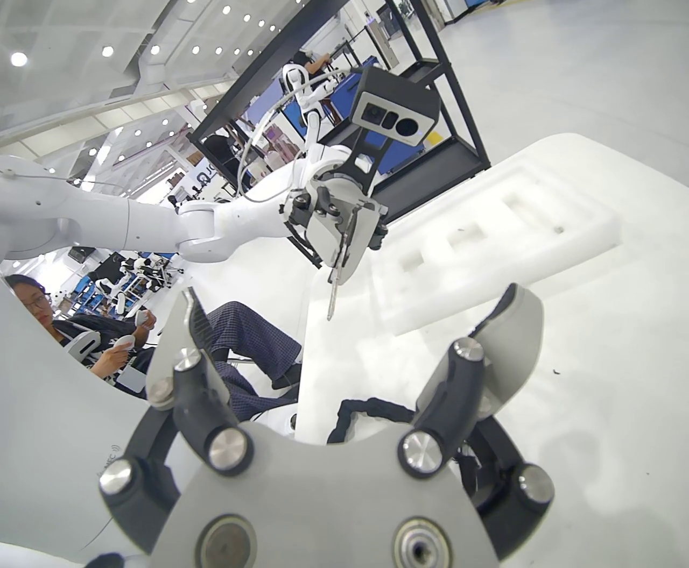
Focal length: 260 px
Prompt: Which is closer: pixel (366, 32), pixel (201, 90)?
Response: pixel (366, 32)

Prompt: In terms of distance to the camera, which is greater: pixel (245, 332) or pixel (322, 505)?
Response: pixel (245, 332)

Prompt: Tell me the distance between pixel (201, 90) and pixel (573, 350). In metres, please. A rough figure will do. Leave out the unit.
Response: 7.4

Prompt: Depth of pixel (163, 130) from the viewer in metres? A rough figure will do. Leave out the unit.
Response: 5.2

Prompt: What is the Euclidean distance between pixel (245, 332) and pixel (264, 282) in metres? A rough figure will do. Leave out the unit.
Response: 1.3

